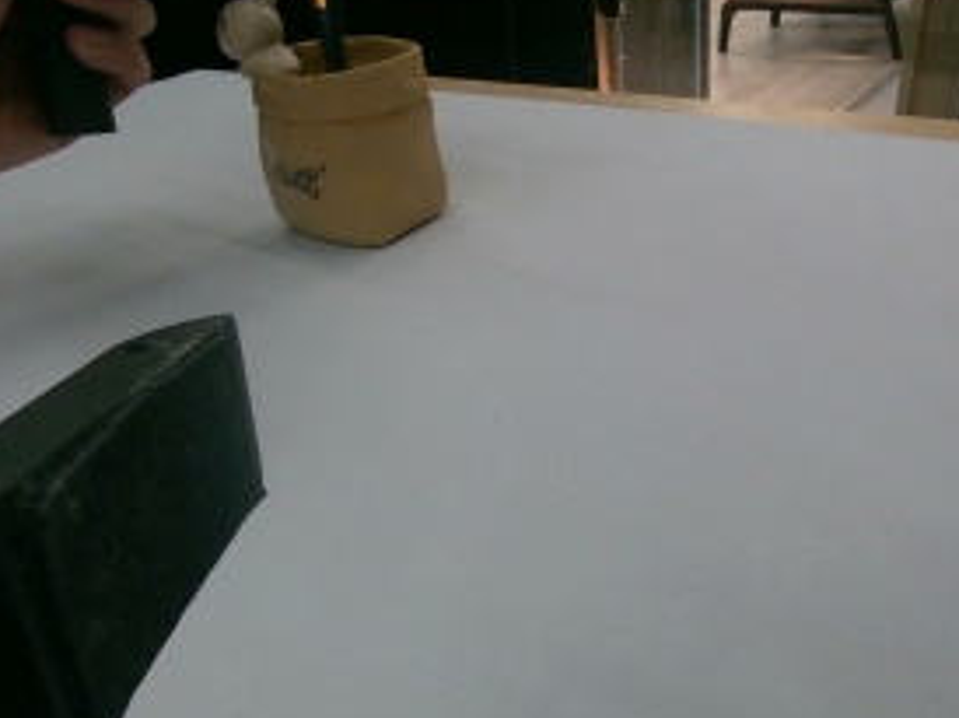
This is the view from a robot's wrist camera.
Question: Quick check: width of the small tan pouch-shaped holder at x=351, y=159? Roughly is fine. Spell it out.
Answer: Seven centimetres.

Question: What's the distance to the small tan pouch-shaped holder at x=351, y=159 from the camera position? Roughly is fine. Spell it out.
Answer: Thirty-two centimetres.

